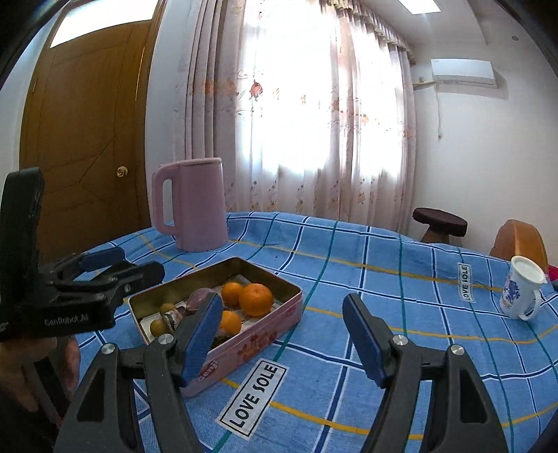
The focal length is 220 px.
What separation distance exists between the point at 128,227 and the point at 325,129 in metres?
1.370

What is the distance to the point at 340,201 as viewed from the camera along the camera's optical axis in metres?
1.534

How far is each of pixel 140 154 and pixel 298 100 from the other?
0.972 metres

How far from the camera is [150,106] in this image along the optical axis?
79.1 cm

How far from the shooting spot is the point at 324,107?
4.103 ft

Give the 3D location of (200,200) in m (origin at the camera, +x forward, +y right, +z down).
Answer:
(0.453, -0.182, -0.089)

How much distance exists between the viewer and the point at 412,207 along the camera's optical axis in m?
2.212

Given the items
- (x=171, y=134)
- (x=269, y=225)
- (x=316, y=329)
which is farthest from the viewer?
(x=171, y=134)

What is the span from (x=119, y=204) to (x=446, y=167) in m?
2.908

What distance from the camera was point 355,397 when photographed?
0.162 m

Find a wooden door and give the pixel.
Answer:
[87, 139]

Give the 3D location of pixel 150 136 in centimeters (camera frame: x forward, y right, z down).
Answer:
(85.3, -67.3, -53.3)

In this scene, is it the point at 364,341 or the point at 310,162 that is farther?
the point at 310,162

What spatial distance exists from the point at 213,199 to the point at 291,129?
952mm

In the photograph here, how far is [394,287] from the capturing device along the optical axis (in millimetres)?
341

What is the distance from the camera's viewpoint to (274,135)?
3.742 ft

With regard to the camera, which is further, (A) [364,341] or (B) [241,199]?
(B) [241,199]

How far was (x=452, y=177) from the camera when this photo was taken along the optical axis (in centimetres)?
174.1
